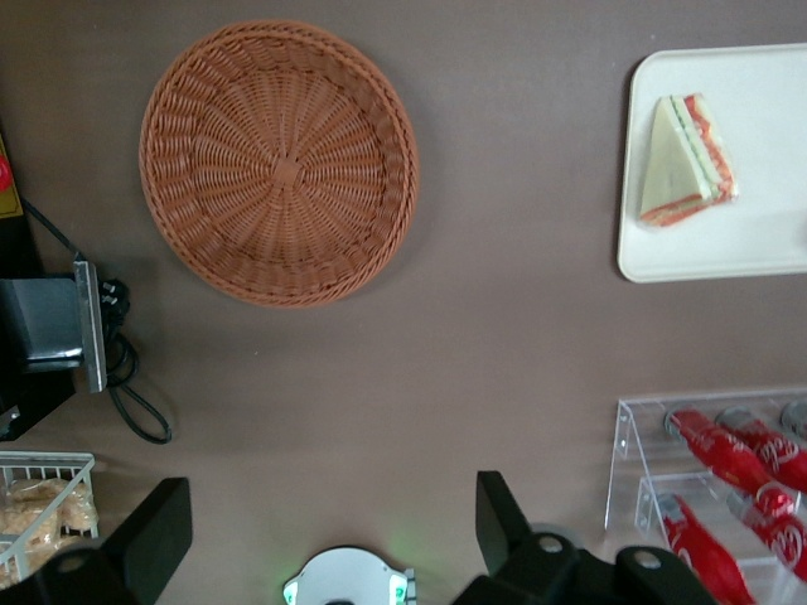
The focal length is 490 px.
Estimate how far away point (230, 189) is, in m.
0.561
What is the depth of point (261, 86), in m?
0.528
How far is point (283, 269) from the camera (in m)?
0.584
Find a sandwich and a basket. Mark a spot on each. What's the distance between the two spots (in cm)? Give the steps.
Sandwich: at (690, 175), depth ≈ 51.0 cm
Basket: at (279, 154), depth ≈ 55.0 cm
Difference in the image plane ≈ 44.3 cm
Depth difference = 55.0 - 51.0 = 4.0 cm
Distance = √(difference in the image plane² + depth difference²) = √(44.3² + 4.0²) = 44.5 cm
